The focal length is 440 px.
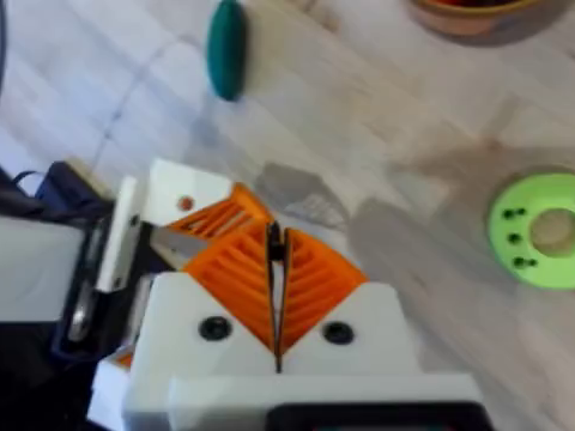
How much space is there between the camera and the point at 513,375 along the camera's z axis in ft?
1.235

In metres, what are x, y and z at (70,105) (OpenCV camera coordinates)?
(-0.247, -0.125, 0.485)

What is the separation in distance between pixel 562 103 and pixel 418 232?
0.148 metres

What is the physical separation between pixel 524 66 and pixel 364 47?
5.00 inches

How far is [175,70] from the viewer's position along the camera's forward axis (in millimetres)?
441

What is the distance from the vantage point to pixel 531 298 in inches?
14.43

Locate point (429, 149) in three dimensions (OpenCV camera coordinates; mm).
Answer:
(120, -57, 377)

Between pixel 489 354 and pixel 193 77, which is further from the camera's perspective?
pixel 193 77

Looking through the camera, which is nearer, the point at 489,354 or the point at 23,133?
the point at 489,354

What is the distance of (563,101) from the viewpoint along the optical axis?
0.345 meters

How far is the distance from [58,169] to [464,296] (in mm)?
442

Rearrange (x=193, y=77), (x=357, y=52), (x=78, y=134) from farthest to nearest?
(x=78, y=134)
(x=193, y=77)
(x=357, y=52)

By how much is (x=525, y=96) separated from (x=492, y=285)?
15.5cm

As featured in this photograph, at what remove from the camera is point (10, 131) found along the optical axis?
20.31 inches

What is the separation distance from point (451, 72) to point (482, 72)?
2.4 centimetres

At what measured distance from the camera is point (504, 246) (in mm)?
350

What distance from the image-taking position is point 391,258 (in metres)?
0.397

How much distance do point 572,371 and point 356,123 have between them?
269 millimetres

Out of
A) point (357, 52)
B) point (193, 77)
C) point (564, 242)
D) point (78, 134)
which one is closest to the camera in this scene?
point (564, 242)

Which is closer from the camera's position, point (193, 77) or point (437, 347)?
point (437, 347)

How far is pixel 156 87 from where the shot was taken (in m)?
0.449

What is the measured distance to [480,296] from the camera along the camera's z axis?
0.378 m

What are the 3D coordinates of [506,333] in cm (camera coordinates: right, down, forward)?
(18.2, 9.9, 37.5)
